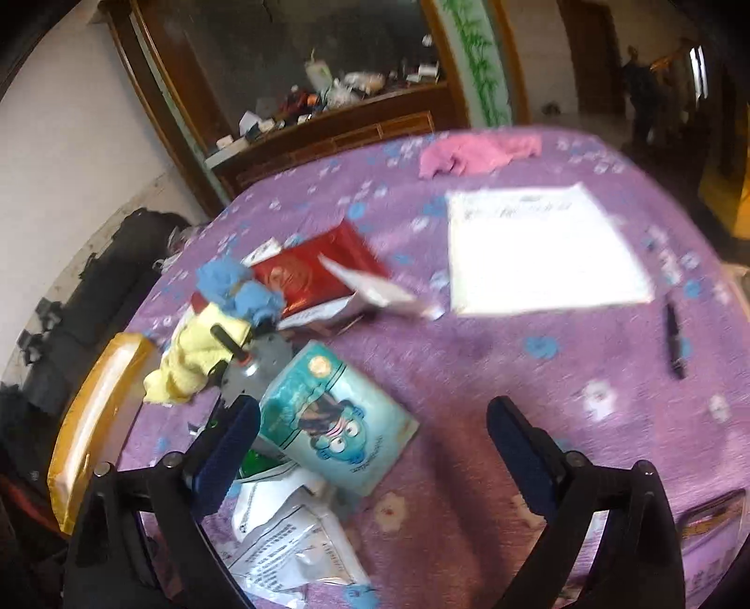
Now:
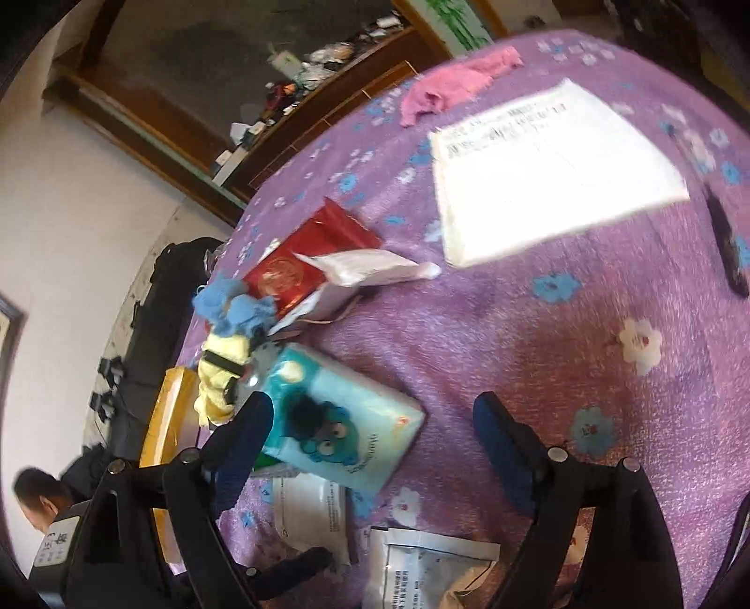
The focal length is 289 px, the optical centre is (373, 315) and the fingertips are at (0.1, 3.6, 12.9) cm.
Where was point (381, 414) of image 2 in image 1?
[391, 419]
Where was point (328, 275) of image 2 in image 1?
[357, 289]
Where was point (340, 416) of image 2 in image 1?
[355, 415]
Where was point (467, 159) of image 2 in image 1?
[478, 225]
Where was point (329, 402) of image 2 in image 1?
[348, 401]
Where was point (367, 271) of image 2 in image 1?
[391, 296]
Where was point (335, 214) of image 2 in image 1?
[349, 236]
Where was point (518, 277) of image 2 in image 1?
[511, 334]
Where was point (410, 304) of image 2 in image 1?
[411, 335]
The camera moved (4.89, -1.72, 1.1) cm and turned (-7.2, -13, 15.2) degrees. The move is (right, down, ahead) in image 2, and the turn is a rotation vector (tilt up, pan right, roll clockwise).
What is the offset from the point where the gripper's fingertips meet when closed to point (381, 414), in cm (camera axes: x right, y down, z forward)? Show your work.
Match in image 1: (391, 419)
Lens distortion: small
Without the rotation = (391, 419) rotated by (7.2, 13, -15.2) degrees = (479, 367)
Disparity in x = 479 - 381 = 98 px
Pixels from centre = 479 - 373 = 106 px
Depth = (focal length × move right - pixels from centre × move ahead) / disparity = (289 × 4.89 - 106 × 1.1) / 98 = (1413.21 - 116.6) / 98 = 1296.61 / 98 = 13.2 cm
Right of the camera ≈ 0.4 cm
Down from the camera ≈ 4.7 cm
Offset = (right, down, depth) - fingertips = (0.4, 4.7, 13.2) - (0.1, 3.6, 12.9) = (0.3, 1.1, 0.3) cm
Between the fingers? maybe
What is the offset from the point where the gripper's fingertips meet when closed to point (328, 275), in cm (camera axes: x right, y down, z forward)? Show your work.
Match in image 1: (357, 289)
Lens distortion: small
Without the rotation = (357, 289) rotated by (7.2, 13, -15.2) degrees = (411, 248)
Disparity in x = 411 - 328 = 83 px
Pixels from centre = 411 - 373 = 38 px
Depth = (focal length × move right - pixels from centre × move ahead) / disparity = (289 × 4.89 - 38 × 1.1) / 83 = (1413.21 - 41.8) / 83 = 1371.41 / 83 = 16.5 cm
Right of the camera = (x - centre x) × depth / focal length = (328 - 373) × 16.5 / 289 = -2.6 cm
Down from the camera = (y - centre y) × depth / focal length = (275 - 315) × 16.5 / 289 = -2.3 cm
Offset = (right, down, depth) - fingertips = (-2.6, -2.3, 16.5) - (0.1, 3.6, 12.9) = (-2.7, -5.9, 3.6) cm
Between the fingers? no
